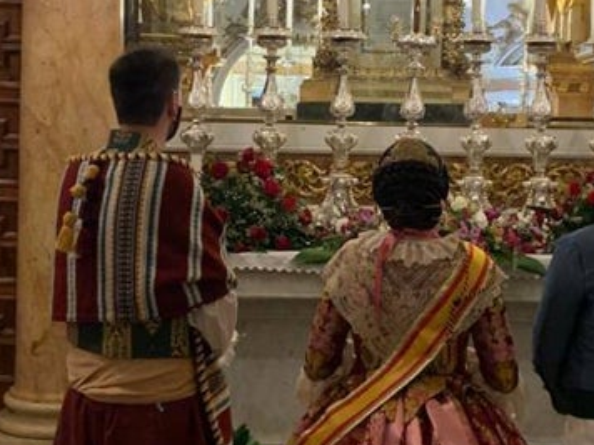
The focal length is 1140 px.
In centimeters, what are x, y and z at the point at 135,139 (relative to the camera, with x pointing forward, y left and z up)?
(300, 42, 22)

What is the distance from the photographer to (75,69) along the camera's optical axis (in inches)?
227

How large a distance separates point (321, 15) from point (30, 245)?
103 inches

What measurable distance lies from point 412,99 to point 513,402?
112 inches

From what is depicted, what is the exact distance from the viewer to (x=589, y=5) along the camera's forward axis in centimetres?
743

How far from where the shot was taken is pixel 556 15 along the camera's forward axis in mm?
7482

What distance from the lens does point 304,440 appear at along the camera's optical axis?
10.0 feet

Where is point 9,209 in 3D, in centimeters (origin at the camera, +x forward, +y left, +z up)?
(645, 162, 7)

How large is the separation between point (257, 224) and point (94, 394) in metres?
2.45

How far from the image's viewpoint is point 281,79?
7.46 m

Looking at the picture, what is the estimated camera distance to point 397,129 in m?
6.93

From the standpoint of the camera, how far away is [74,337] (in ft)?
10.1

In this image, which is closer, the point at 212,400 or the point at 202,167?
the point at 212,400

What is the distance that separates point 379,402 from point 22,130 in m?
3.40

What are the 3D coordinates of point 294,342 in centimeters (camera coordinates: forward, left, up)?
(567, 1, -60)

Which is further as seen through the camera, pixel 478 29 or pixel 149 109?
pixel 478 29

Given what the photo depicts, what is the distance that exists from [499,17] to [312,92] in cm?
147

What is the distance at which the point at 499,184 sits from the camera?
6.80 m

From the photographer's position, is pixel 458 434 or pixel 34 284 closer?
pixel 458 434

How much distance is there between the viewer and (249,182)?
5.47 metres

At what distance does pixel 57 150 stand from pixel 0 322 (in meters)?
1.24
